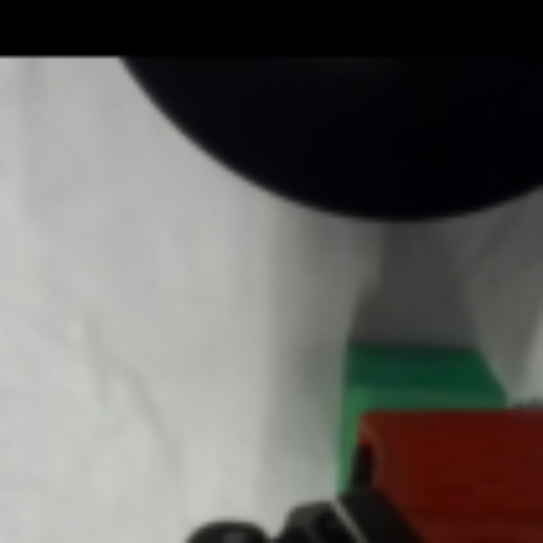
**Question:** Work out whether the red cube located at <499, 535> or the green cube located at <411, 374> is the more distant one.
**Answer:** green cube

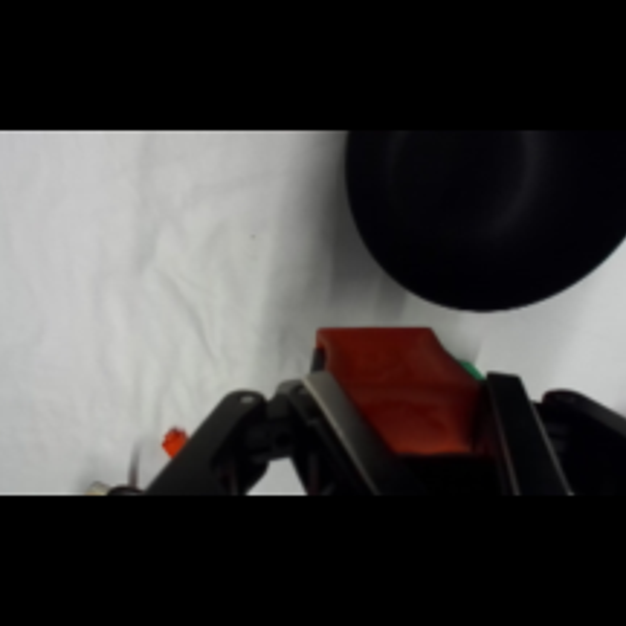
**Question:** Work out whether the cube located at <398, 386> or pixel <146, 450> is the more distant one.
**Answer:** pixel <146, 450>

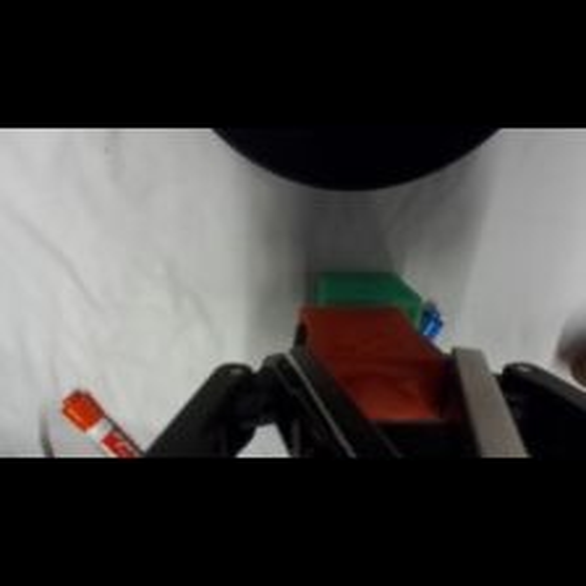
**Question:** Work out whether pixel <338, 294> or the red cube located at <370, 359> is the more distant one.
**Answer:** pixel <338, 294>

